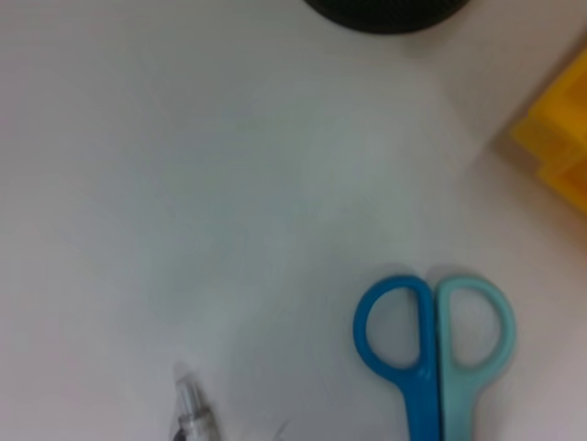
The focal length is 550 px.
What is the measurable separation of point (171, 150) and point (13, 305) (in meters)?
0.07

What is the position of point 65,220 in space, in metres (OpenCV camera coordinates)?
(-0.078, -0.001, 0.187)

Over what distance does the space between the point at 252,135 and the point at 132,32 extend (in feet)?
0.18

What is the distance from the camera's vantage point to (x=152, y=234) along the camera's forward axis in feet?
0.61

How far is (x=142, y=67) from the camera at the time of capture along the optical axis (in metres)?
0.19

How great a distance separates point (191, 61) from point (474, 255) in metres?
0.12

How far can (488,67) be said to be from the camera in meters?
0.19

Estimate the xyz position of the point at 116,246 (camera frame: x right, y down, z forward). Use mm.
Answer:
(-61, 8, 185)

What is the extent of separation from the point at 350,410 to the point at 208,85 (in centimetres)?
11.7

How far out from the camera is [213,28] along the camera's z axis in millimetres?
194

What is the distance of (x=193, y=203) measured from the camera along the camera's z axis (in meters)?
0.19

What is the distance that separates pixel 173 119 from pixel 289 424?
0.351 ft

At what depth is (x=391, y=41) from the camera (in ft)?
0.63

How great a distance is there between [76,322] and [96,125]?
0.07m

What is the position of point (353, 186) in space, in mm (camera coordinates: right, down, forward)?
(18, -12, 186)

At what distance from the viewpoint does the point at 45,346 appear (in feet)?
0.59

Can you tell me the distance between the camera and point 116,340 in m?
0.18

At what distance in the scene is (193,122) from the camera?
7.49 inches
